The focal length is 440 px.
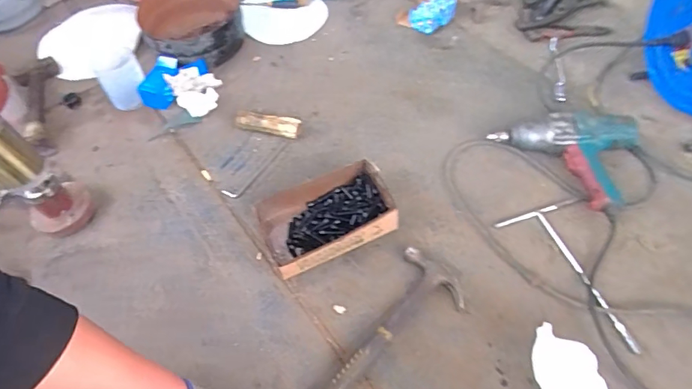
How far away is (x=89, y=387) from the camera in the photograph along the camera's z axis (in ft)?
1.34

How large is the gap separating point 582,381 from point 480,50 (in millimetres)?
836

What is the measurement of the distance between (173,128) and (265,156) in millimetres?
227

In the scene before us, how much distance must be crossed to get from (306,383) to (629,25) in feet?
4.02

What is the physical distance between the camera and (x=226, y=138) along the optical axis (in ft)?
3.20

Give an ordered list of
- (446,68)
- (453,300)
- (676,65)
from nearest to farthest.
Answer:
(453,300) → (676,65) → (446,68)

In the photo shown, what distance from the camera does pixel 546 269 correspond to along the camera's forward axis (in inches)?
30.87

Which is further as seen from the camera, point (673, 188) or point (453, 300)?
point (673, 188)

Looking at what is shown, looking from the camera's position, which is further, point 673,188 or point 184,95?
point 184,95

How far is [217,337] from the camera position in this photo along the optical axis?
0.73 meters

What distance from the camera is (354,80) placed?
110.1cm

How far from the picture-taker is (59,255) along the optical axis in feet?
2.79

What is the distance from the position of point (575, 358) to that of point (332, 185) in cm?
49.2

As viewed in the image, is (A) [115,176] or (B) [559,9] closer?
(A) [115,176]

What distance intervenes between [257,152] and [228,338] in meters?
0.41

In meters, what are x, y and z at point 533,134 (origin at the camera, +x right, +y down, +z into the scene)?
(0.384, -0.124, 0.912)

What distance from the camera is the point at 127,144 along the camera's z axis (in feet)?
3.24

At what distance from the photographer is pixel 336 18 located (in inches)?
49.43

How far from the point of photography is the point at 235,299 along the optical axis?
0.77 m

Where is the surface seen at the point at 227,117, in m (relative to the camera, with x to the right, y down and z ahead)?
(-0.268, -0.175, 1.010)

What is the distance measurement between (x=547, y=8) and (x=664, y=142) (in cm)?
50.1

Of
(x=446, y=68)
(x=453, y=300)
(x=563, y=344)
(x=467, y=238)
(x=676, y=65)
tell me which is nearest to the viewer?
(x=563, y=344)

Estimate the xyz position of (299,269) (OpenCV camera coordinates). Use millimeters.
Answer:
(-80, 130, 768)
